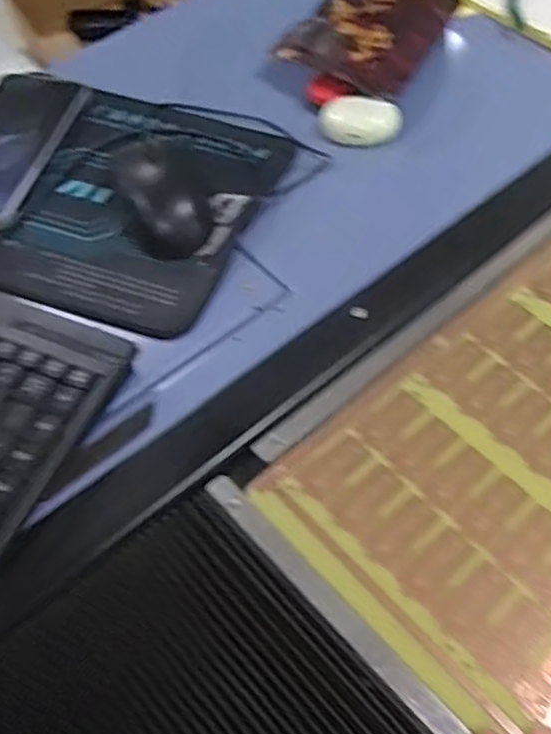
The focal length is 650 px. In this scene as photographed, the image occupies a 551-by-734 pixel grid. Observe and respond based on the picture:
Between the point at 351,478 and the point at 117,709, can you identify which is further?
the point at 351,478

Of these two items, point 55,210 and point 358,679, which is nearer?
point 358,679

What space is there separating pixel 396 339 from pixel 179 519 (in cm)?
17.4

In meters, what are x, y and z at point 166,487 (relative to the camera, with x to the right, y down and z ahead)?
(-0.059, 0.069, 0.362)

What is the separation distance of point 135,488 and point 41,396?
7.1cm

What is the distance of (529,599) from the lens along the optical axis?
1.010 ft

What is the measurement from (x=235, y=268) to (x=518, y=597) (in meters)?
0.271

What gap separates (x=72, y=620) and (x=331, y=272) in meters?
0.264

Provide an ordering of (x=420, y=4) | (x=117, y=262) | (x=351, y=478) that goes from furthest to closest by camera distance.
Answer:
(x=420, y=4)
(x=117, y=262)
(x=351, y=478)

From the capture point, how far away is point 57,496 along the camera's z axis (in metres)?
0.361

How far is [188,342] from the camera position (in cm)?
42.1

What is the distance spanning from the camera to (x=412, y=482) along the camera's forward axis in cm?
35.0

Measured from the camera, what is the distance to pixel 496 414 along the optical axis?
1.221 ft

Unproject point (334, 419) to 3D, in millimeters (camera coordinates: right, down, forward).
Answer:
(36, 33, 378)

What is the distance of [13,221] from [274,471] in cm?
27.0

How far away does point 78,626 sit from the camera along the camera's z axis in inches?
12.50

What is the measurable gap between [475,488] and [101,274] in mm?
280

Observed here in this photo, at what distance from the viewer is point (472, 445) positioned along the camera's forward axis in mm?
362

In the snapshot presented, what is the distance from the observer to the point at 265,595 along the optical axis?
318 mm

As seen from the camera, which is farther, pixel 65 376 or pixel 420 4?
pixel 420 4

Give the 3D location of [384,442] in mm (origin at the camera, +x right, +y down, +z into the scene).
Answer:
(64, 45, 367)

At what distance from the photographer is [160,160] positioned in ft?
1.559

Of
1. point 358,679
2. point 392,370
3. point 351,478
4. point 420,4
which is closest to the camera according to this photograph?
point 358,679
